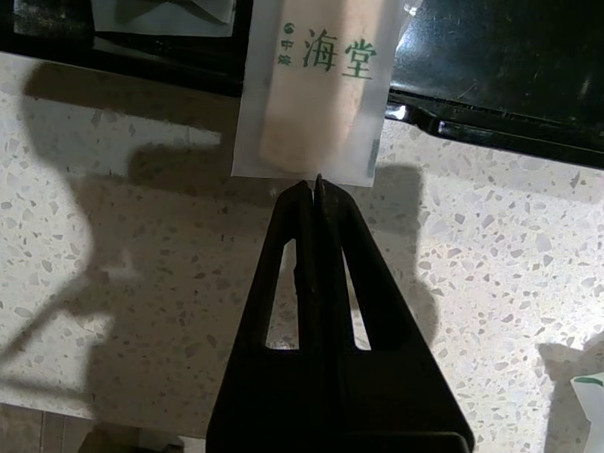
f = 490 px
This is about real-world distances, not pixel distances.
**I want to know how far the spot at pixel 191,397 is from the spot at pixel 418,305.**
roughly 3.9 in

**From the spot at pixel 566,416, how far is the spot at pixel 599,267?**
roughly 2.6 in

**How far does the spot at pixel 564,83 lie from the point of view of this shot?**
roughly 6.1 in

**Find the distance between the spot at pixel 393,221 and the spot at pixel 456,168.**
roughly 1.1 in

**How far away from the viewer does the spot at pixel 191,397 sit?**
roughly 7.7 in

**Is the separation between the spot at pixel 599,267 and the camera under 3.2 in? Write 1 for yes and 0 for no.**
0

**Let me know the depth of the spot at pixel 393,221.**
roughly 6.9 in

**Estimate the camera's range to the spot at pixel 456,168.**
roughly 6.7 in

